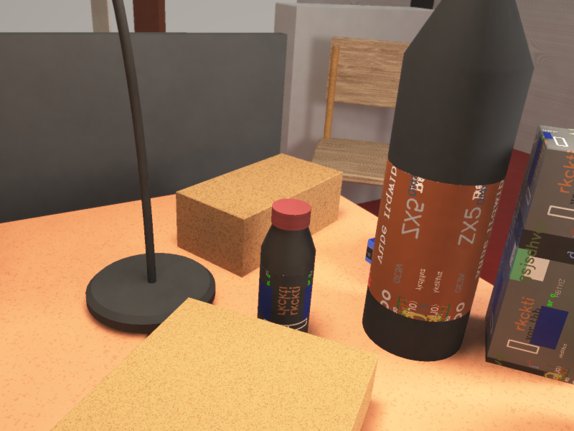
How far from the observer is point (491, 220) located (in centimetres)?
38.8

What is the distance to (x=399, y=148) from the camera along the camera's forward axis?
37.7cm

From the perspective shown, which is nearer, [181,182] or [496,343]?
[496,343]

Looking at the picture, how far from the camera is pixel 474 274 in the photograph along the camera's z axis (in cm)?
40.2

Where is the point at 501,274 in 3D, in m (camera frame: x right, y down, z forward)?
(0.182, 0.050, 0.442)

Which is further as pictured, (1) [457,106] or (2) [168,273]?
(2) [168,273]

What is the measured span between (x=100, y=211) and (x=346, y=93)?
1541 millimetres

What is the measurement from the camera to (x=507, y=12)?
0.33 meters

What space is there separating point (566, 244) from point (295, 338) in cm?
20.5

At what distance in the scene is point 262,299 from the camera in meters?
0.42

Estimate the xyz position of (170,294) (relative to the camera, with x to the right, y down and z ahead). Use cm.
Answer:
(-10.2, 6.9, 45.5)

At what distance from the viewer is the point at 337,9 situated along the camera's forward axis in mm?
2150

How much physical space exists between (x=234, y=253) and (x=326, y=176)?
160 millimetres

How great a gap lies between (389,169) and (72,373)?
28.1 centimetres

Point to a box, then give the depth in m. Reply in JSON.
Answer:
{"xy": [243, 208], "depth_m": 0.513}

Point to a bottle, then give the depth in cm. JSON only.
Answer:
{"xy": [287, 266], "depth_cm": 39.3}

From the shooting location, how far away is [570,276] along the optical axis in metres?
0.38

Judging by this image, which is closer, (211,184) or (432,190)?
(432,190)

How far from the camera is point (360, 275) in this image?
54.0 cm
